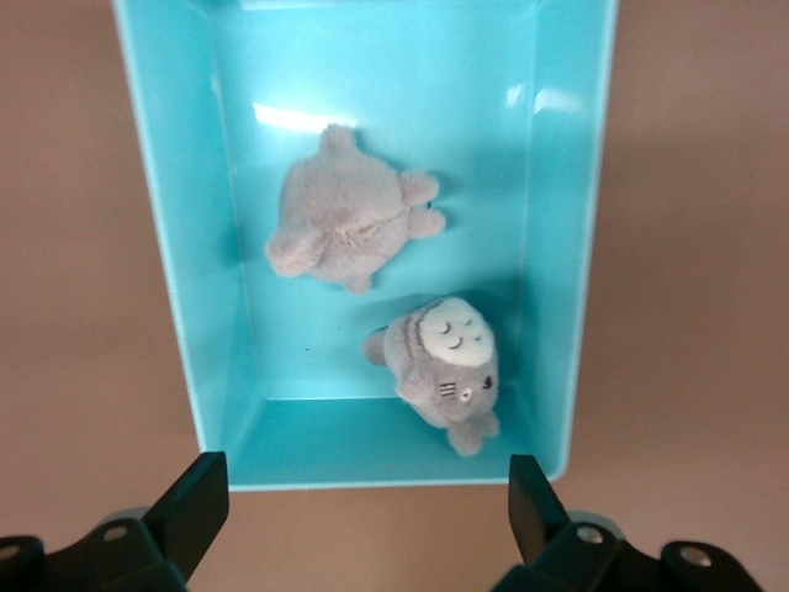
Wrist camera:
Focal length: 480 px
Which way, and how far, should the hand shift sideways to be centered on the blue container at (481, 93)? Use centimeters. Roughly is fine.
Right 7 centimeters
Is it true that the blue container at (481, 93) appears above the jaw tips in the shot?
Yes
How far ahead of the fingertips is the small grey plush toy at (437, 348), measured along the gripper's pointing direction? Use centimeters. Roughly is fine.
16 centimeters
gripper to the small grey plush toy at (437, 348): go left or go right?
Right
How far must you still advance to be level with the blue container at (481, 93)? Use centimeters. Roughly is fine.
19 centimeters
